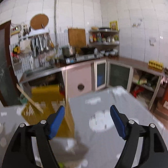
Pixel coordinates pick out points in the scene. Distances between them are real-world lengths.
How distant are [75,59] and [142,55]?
1.391 m

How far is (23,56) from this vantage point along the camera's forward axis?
1066 millimetres

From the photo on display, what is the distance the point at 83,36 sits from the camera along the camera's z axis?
158.8 cm

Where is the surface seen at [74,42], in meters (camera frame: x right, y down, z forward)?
(-0.214, -0.885, 1.529)

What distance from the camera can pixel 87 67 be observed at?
134.9 cm

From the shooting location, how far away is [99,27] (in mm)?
1756

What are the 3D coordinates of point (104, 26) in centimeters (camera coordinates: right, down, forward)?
(55.9, -160.7, 173.8)

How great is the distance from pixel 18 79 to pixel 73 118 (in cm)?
147.8

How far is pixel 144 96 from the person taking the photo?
1157 mm

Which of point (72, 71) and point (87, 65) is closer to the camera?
point (72, 71)

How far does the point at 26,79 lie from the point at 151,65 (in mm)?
1849

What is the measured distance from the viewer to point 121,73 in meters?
1.305

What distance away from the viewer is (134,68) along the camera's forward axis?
1080mm

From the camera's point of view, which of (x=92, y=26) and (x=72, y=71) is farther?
(x=92, y=26)

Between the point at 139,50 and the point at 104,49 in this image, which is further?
the point at 104,49

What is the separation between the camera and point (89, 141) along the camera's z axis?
0.214 meters

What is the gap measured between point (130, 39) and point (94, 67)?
110.2 cm
